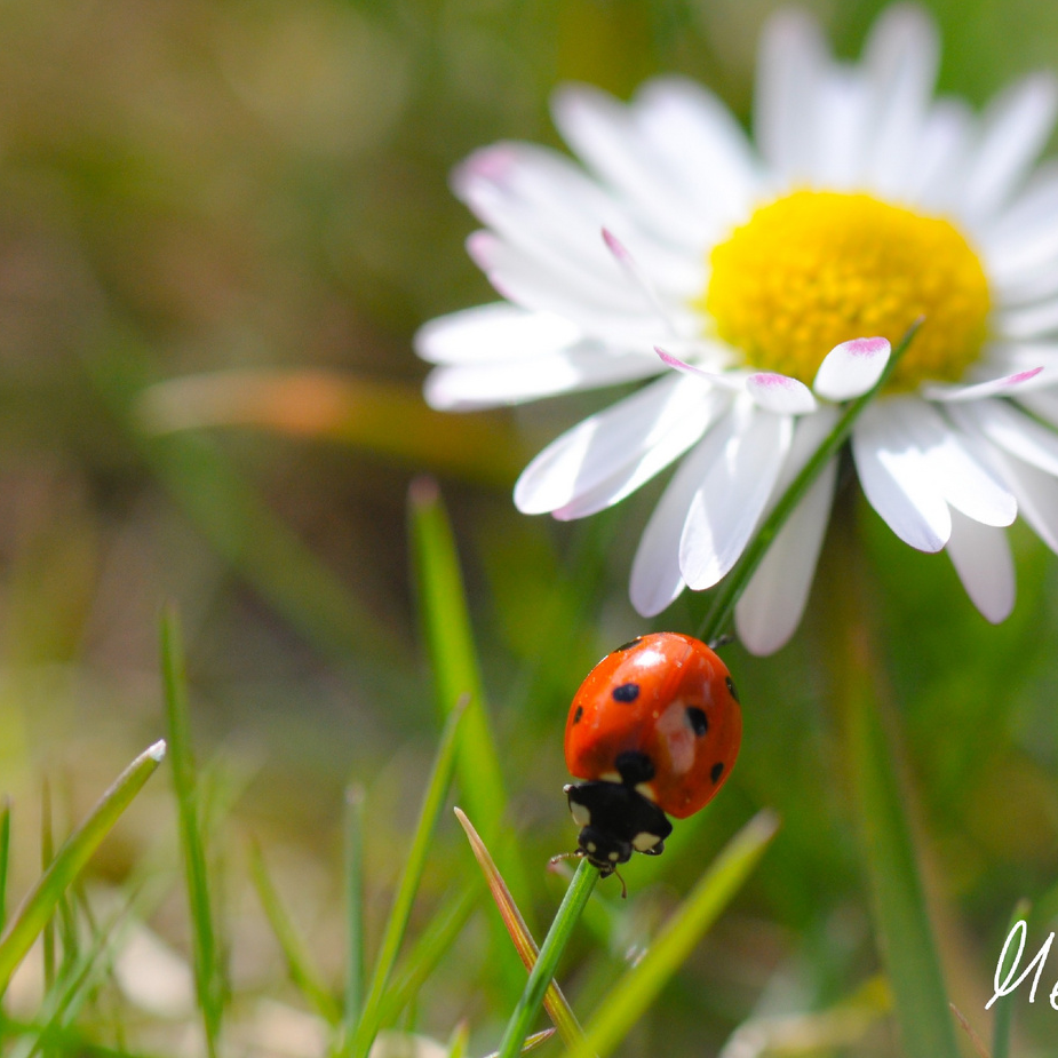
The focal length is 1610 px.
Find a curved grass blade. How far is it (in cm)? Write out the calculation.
Pixel: (456, 666)
Opposite edges: (416, 479), (512, 889)
Size in pixels = √((512 − 416)² + (889 − 479)²) = 421 px
Real size ≈ 1.3 cm
Depth = focal length × real size ÷ size in pixels = 1610 × 1.3 ÷ 421 = 5.0 cm
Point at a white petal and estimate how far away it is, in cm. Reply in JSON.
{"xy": [790, 545], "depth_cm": 4.6}
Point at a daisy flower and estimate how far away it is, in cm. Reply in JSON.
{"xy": [829, 310], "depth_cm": 4.9}
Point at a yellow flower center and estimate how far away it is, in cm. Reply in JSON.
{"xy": [848, 285], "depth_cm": 4.9}
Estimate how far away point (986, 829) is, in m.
0.060
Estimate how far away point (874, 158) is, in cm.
6.2
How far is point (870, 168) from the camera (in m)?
0.061
